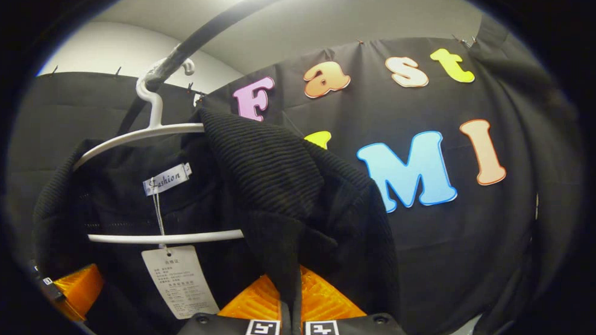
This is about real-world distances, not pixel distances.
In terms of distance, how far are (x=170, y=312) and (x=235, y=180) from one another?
16.0 centimetres

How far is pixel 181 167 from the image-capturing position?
0.445 feet

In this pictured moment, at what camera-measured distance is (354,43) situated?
82.2 cm

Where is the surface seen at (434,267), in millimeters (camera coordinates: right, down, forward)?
(503, 389, 479)

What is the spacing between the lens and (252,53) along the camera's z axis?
6.317 ft

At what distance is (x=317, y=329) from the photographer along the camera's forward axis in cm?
5.0

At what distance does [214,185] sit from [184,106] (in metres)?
1.25

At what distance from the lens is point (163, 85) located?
0.92 m

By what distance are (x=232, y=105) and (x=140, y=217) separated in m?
1.02

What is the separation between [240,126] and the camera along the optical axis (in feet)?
0.40

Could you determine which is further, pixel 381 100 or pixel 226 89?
pixel 226 89

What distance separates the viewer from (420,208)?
569 millimetres

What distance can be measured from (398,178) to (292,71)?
31.02 inches

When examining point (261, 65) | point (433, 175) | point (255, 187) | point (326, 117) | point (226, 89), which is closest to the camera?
point (255, 187)

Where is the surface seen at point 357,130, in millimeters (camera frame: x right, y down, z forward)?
(227, -165, 714)

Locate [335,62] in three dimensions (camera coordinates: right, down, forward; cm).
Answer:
(18.8, -60.1, 83.1)

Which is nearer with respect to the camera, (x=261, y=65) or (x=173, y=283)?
(x=173, y=283)

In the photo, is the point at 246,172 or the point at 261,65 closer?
the point at 246,172

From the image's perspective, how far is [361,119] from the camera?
71.5cm

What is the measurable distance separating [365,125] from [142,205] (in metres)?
0.73

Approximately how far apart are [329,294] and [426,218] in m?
0.65

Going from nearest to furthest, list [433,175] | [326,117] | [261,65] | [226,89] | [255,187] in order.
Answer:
1. [255,187]
2. [433,175]
3. [326,117]
4. [226,89]
5. [261,65]

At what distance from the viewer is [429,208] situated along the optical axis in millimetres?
553
